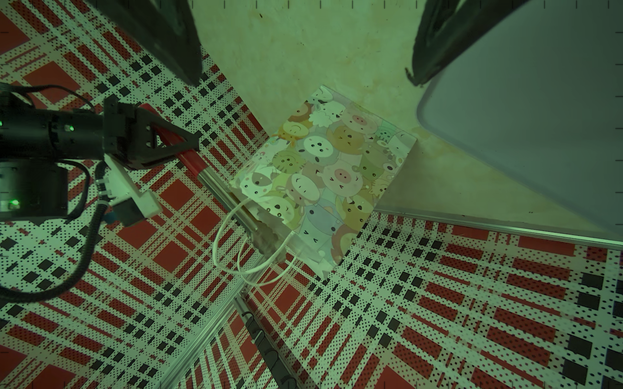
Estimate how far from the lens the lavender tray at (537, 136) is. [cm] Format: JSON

{"value_cm": 27.3}

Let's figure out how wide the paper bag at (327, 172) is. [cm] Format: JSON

{"value_cm": 21.0}

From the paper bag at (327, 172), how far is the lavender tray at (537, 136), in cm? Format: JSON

{"value_cm": 27.2}

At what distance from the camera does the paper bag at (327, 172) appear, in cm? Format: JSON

{"value_cm": 34.5}

